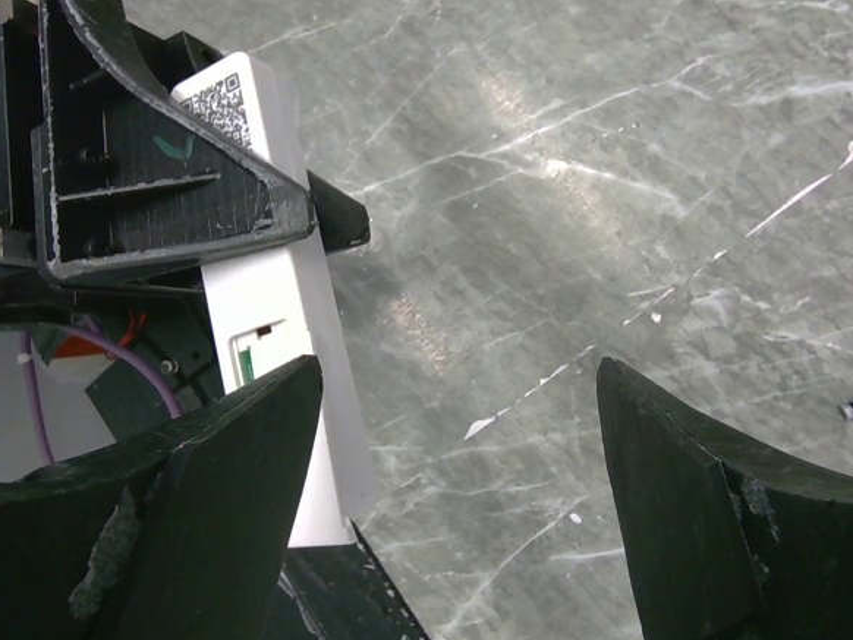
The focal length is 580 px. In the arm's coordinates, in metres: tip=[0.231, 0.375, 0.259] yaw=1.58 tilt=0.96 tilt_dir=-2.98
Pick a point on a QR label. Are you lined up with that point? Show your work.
QR label: at (217, 104)
Going straight down, the gripper lands at: (548, 352)
Offset right in the picture ≈ -0.082 m
Offset up in the picture ≈ 0.082 m
Picture right, in the arm's axes = (cos(yaw), sin(yaw)) = (cos(1.58), sin(1.58)) = (-0.009, 1.000)
Picture up, in the arm's axes = (-sin(yaw), cos(yaw)) = (-1.000, -0.009)
Move = offset right * picture right + offset up * picture up = -0.082 * (-0.009, 1.000) + 0.082 * (-1.000, -0.009) = (-0.081, -0.083) m
New position = tip + move = (0.231, 0.375) + (-0.081, -0.083) = (0.150, 0.292) m
Length of the move = sqrt((-0.081)^2 + (-0.083)^2) = 0.116 m
Lined up (within 0.02 m)? 0.116 >= 0.02, so no
